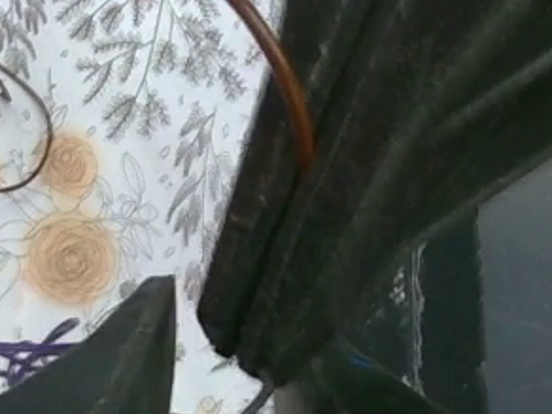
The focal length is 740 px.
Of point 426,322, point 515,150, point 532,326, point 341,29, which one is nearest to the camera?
point 341,29

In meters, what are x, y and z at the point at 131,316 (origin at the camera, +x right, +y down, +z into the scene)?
(-0.023, 0.018, 0.118)

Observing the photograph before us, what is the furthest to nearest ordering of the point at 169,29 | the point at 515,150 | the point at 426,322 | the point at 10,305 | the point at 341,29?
the point at 426,322
the point at 169,29
the point at 10,305
the point at 515,150
the point at 341,29

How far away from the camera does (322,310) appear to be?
90 millimetres

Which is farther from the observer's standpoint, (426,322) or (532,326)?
(532,326)

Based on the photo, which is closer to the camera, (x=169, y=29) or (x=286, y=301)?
(x=286, y=301)

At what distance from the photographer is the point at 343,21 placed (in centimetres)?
7.9

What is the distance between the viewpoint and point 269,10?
40.4cm

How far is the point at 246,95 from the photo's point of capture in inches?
15.12

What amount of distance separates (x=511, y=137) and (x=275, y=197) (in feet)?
0.134

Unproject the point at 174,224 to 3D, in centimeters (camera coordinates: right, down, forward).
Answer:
(-4.8, 0.8, 34.6)

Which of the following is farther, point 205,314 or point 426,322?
point 426,322

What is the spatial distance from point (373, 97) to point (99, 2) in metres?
0.298

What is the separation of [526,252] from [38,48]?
0.322 m

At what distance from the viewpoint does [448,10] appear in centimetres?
7.3

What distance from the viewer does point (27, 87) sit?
1.048 feet

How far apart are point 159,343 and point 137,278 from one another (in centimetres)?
21.4

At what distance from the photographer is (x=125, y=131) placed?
0.342 metres

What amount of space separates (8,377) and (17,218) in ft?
0.214

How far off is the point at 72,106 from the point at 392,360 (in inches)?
8.33

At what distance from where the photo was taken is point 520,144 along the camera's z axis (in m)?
0.107

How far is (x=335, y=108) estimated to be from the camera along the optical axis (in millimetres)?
81

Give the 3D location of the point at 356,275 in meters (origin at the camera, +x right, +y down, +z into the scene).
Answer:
(0.010, 0.008, 0.090)
